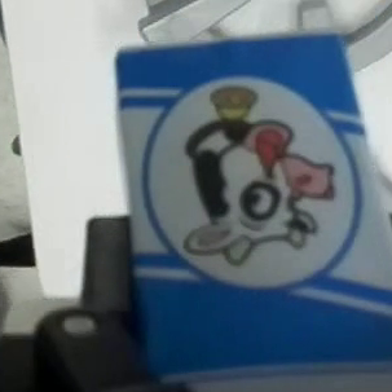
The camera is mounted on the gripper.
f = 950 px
Input: What's the 3D distance point column 76, row 93 to the blue carton at pixel column 267, row 228?
Output: 0.298 m
Input: what is the distance from camera to point column 76, row 93 minus the distance to the blue carton at pixel column 267, row 228
Output: It's 0.286 m farther away.
Input: how far away is point column 170, row 391 from the camera in this shot
Output: Somewhere near 0.103 m.
Input: Please determine how far apart point column 170, row 391 and point column 346, row 223 are.
Output: 0.051 m or so.
Input: Now find how far point column 217, row 188 is from point column 113, row 144.
Output: ~0.303 m
Input: What's the camera depth reading for point column 40, row 214?
Output: Close to 0.467 m.
Input: Where along the depth axis is point column 217, row 188, counting from the camera?
Output: Approximately 0.146 m.
Input: I need the actual distance from point column 336, row 153 to point column 40, row 214, not the on-screen one.
Output: Roughly 0.333 m.
